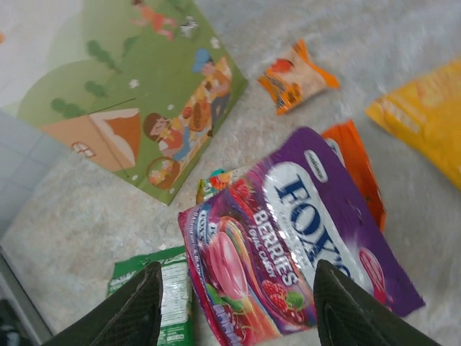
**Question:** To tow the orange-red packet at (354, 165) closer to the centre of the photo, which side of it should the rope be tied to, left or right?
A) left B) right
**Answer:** A

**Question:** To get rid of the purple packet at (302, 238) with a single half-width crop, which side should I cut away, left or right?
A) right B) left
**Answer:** A

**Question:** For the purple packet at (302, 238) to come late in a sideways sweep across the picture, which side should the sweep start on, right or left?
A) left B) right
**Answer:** A

